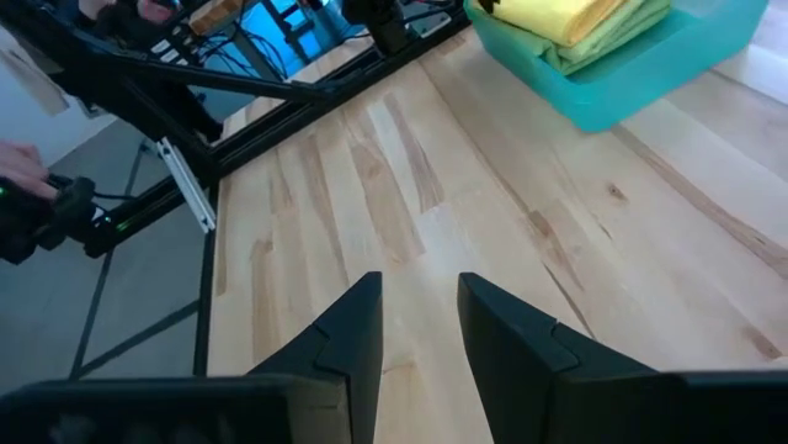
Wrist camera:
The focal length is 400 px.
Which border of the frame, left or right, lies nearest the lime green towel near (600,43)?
right
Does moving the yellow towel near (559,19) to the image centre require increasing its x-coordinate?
no
